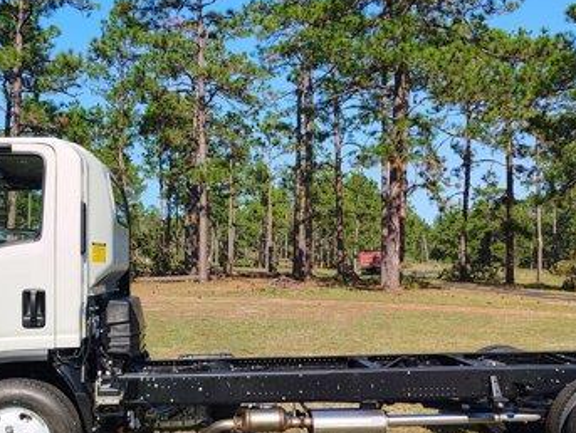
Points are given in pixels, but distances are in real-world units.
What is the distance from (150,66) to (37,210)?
2817 centimetres

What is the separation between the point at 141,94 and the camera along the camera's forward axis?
3442 centimetres

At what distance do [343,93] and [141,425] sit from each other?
2334 centimetres

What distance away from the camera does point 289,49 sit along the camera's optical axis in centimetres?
2711

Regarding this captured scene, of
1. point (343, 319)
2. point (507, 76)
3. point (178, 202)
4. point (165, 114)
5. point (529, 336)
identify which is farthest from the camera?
point (178, 202)

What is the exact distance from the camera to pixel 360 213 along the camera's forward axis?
78.3m

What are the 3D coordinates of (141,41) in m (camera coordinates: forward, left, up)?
(31.29, 6.50, 7.79)

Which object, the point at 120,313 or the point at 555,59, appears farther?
the point at 555,59

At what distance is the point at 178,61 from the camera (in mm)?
31070

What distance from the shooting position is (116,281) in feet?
20.3

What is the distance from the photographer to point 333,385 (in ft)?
17.9

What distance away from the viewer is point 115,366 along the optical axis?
5456 millimetres

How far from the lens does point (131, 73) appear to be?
111 ft

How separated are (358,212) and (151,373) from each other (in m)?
72.6

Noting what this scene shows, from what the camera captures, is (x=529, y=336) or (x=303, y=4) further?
(x=303, y=4)

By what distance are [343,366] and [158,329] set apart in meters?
9.26

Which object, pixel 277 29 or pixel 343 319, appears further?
pixel 277 29

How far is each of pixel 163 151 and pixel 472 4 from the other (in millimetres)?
26259

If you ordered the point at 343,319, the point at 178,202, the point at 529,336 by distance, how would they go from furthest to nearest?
1. the point at 178,202
2. the point at 343,319
3. the point at 529,336

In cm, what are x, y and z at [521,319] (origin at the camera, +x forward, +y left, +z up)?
(1865, -605, -269)

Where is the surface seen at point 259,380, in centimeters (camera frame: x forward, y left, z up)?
(536, 22, -125)

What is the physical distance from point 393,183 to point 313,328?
43.1 ft

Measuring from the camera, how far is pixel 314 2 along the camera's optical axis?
25914 mm
